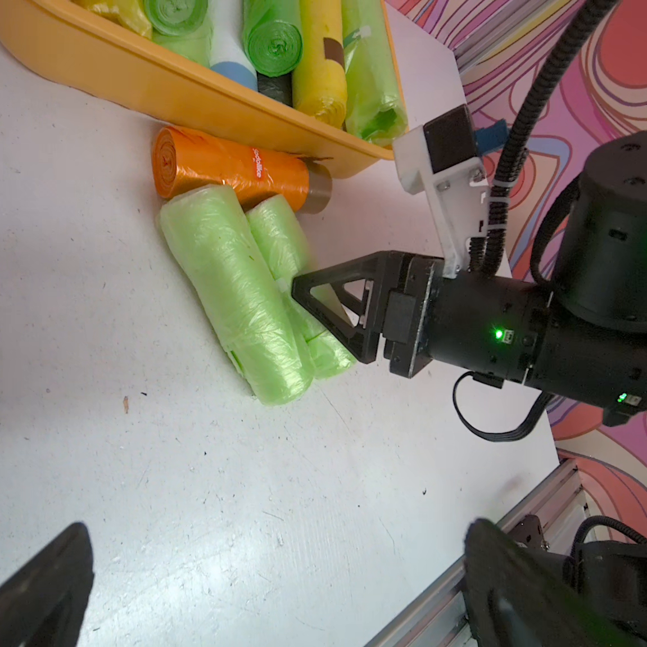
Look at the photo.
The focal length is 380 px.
The slim yellow roll is located 30.0 cm from the end effector's fingertips.
